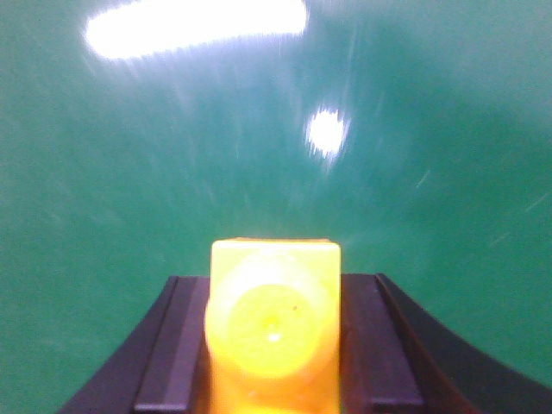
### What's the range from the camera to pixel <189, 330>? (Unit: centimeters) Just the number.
9.1

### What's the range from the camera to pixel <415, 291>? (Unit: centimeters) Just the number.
18.4

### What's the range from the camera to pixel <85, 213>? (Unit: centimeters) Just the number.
19.7

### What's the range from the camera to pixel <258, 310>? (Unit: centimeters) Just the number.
8.6

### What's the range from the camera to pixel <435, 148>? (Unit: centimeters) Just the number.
19.3

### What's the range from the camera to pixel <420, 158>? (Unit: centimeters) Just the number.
19.2

